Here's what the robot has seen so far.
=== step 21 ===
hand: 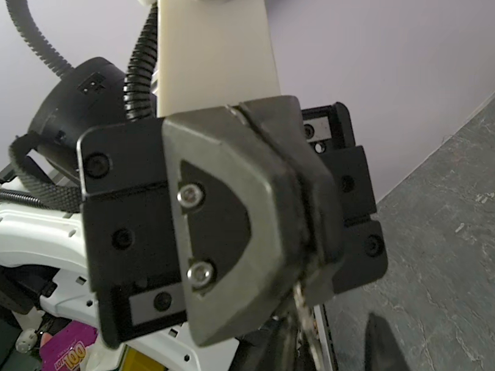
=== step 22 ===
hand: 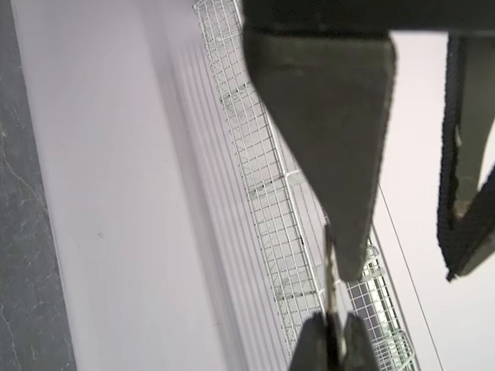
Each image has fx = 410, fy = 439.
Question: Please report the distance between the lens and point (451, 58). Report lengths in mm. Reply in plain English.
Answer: From the lens, point (451, 58) is about 98 mm away.

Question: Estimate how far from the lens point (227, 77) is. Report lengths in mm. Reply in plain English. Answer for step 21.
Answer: Point (227, 77) sits 146 mm from the camera.

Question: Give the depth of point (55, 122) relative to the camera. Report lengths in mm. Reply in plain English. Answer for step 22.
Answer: Along the camera's viewing axis, point (55, 122) is 649 mm out.

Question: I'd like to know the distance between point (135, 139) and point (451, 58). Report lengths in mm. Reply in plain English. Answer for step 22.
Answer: The distance from point (135, 139) to point (451, 58) is 585 mm.

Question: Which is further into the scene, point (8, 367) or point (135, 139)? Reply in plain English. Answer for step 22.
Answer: Of point (8, 367) and point (135, 139), the more remote from the camera is point (135, 139).

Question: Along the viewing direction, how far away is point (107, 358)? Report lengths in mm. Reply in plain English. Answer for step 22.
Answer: The range from the camera to point (107, 358) is 621 mm.

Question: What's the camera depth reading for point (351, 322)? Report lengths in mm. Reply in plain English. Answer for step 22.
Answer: The depth at point (351, 322) is 85 mm.

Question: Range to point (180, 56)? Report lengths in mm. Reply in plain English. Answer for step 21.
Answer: The distance from the camera to point (180, 56) is 144 mm.

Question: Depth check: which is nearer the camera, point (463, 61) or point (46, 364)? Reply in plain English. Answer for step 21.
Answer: Between point (463, 61) and point (46, 364), the lens is nearest to point (463, 61).

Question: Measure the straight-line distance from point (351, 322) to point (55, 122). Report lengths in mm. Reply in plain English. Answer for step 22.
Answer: The distance of point (351, 322) from point (55, 122) is about 644 mm.

